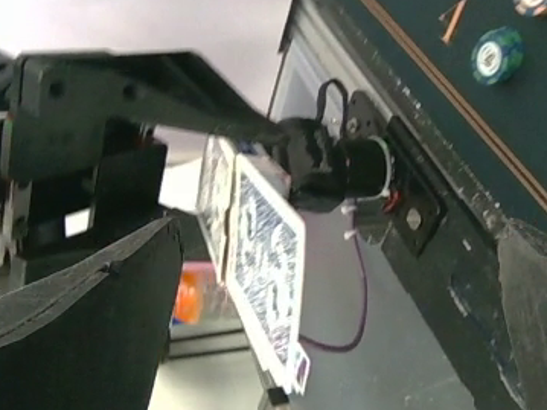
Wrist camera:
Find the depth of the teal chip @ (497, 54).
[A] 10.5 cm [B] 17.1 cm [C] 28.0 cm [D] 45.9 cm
D

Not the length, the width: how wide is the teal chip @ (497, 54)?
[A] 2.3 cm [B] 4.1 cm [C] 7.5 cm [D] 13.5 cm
B

